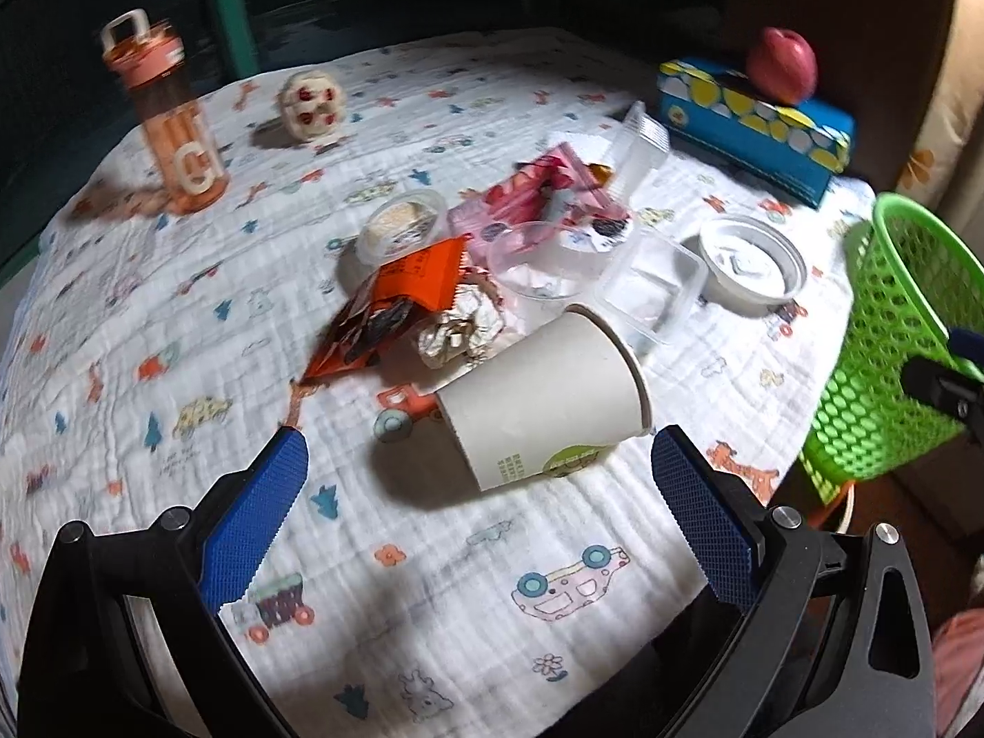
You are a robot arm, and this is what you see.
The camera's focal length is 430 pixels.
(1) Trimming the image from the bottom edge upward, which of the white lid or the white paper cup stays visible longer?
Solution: The white lid.
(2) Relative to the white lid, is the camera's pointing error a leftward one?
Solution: Yes.
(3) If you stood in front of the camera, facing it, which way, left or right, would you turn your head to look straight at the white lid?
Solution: Left.
